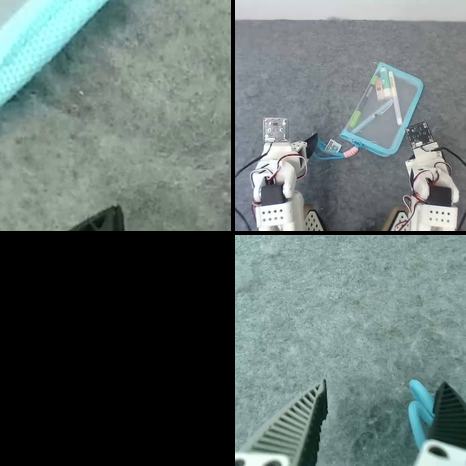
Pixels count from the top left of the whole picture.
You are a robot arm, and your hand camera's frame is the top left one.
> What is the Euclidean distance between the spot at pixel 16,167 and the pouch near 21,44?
3.3cm
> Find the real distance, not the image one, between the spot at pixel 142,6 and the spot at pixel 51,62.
3.2cm
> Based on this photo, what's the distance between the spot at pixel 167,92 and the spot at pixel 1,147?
4.9cm
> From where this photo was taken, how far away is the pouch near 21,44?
13.9cm
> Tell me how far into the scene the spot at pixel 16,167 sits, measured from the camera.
13.9cm
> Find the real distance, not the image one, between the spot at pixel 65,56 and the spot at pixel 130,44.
1.9cm
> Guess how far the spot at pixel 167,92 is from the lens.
14.8cm
